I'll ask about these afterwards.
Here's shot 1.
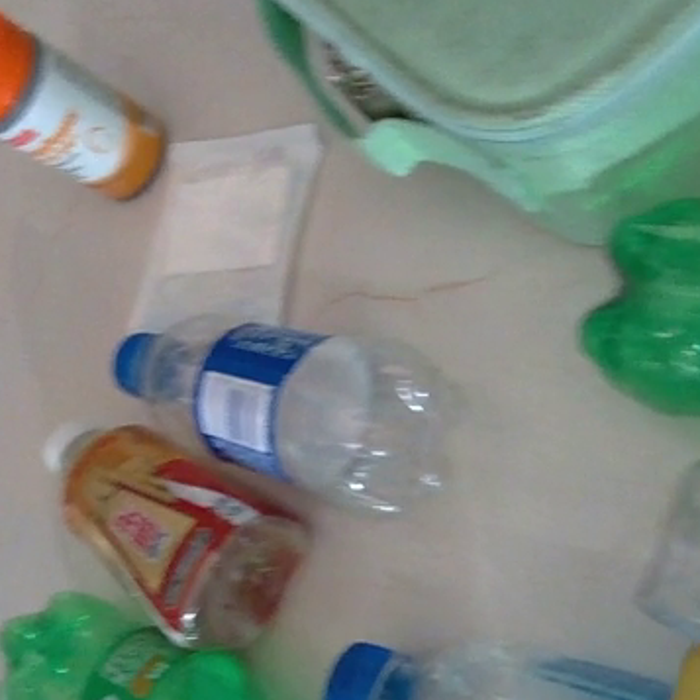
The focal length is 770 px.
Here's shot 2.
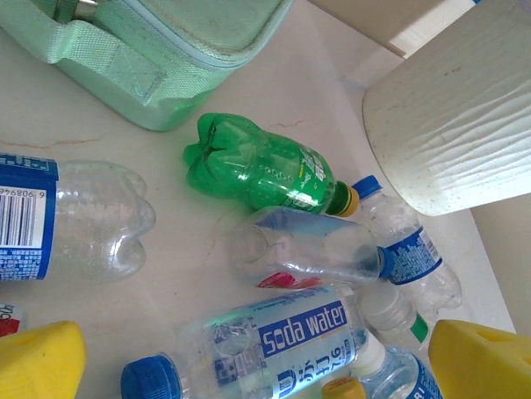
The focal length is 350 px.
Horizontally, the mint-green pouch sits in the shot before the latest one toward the right.
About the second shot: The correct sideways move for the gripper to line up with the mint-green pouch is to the left.
